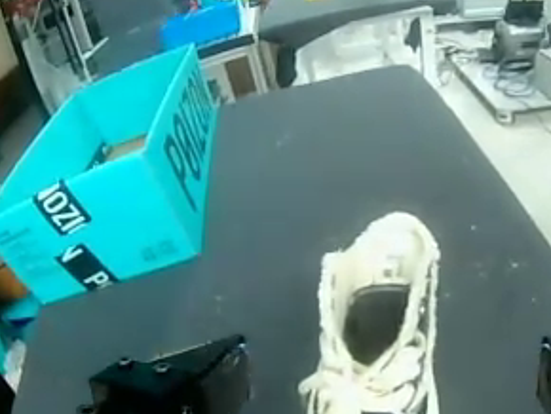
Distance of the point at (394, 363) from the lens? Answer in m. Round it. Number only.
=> 0.23
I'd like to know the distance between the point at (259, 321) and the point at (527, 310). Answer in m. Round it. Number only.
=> 0.26
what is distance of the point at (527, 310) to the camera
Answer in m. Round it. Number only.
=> 0.30
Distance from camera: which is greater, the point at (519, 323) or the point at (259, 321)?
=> point at (259, 321)
